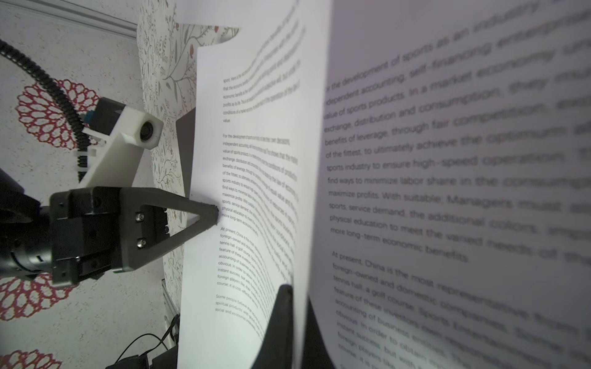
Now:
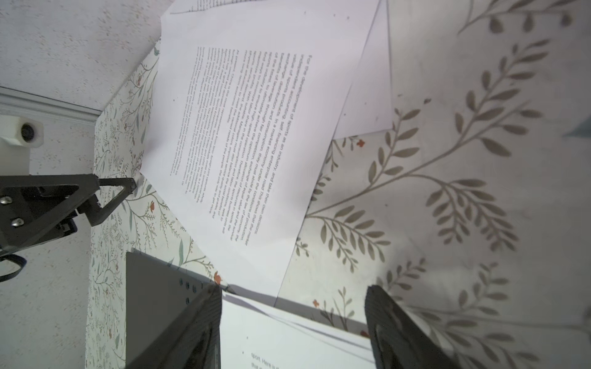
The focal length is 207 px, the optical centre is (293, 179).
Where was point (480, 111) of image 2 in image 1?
out of view
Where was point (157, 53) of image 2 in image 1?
out of view
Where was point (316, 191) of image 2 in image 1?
out of view
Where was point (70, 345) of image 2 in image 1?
hidden
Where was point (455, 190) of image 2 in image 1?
out of view
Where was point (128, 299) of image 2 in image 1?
[182, 166]
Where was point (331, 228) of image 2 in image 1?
out of view
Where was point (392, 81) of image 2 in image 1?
out of view
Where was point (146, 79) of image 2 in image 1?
out of view
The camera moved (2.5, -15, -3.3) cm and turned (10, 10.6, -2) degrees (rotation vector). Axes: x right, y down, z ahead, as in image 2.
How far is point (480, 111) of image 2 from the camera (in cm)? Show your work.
Same point in image 1: out of view, so can't triangulate
Estimated depth ≈ 8.3 cm
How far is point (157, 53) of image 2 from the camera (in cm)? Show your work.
Same point in image 1: out of view, so can't triangulate
Estimated depth ≈ 30.6 cm
